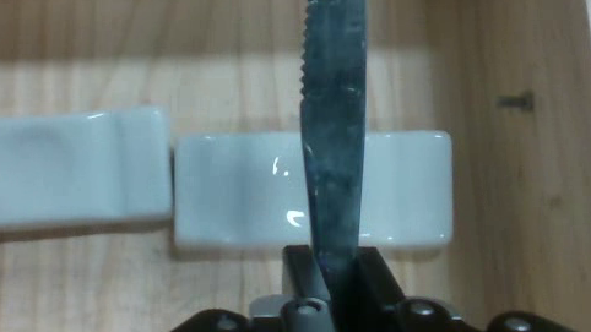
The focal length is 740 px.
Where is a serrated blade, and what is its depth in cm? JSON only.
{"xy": [336, 28], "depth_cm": 16.8}
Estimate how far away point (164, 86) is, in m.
0.32
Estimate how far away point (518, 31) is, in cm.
27.5
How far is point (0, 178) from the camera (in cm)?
29.3
